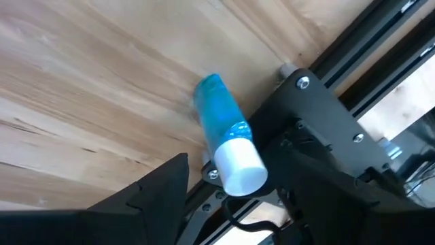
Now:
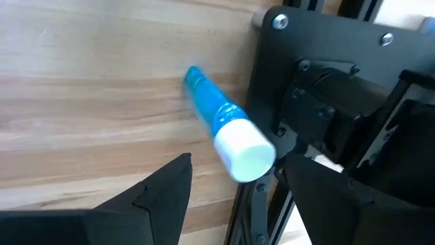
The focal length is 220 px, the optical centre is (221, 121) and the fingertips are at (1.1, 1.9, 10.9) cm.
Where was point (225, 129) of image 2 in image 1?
[233, 142]
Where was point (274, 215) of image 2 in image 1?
[202, 237]
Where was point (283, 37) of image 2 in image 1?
[298, 94]
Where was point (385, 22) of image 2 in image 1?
[363, 124]
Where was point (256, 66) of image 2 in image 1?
[266, 104]
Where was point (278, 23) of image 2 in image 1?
[301, 82]
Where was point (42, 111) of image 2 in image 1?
[59, 30]
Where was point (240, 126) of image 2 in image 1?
[246, 145]
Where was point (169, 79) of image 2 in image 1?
[190, 72]
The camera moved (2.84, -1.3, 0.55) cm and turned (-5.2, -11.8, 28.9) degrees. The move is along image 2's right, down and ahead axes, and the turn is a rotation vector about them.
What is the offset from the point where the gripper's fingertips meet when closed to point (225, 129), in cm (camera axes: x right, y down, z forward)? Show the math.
Match in image 1: (233, 142)
Lens distortion: small
Without the rotation = (233, 142) rotated by (5.2, 11.8, -28.9) degrees = (282, 103)
Shift in x = 282 − 225 = 57 px
Pixels from centre = 282 − 221 = 61 px
Depth = (focal length × move right − pixels from centre × move ahead) ÷ shift = (220 × 2.84 − 61 × 0.55) ÷ 57 = (624.8 − 33.55) ÷ 57 = 591.25 ÷ 57 = 10.4 cm
Right of the camera = (x − centre x) × depth ÷ focal length = (225 − 221) × 10.4 ÷ 220 = 0.2 cm
Down from the camera = (y − centre y) × depth ÷ focal length = (129 − 121) × 10.4 ÷ 220 = 0.4 cm
Offset = (right, down, depth) − fingertips = (0.2, 0.4, 10.4) − (1.1, 1.9, 10.9) = (-0.9, -1.5, -0.5) cm
Between the fingers? maybe
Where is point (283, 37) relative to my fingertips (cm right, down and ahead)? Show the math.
Match in image 1: (298, 94)
Lens distortion: small
Without the rotation = (298, 94) rotated by (5.2, 11.8, -28.9) degrees = (322, 21)
Shift in x = 322 − 283 = 39 px
Pixels from centre = 322 − 221 = 101 px
Depth = (focal length × move right − pixels from centre × move ahead) ÷ shift = (220 × 2.84 − 101 × 0.55) ÷ 39 = (624.8 − 55.55) ÷ 39 = 569.25 ÷ 39 = 14.6 cm
Right of the camera = (x − centre x) × depth ÷ focal length = (283 − 221) × 14.6 ÷ 220 = 4.1 cm
Down from the camera = (y − centre y) × depth ÷ focal length = (37 − 121) × 14.6 ÷ 220 = -5.6 cm
Offset = (right, down, depth) − fingertips = (4.1, -5.6, 14.6) − (1.1, 1.9, 10.9) = (3.0, -7.5, 3.7) cm
Between the fingers? no
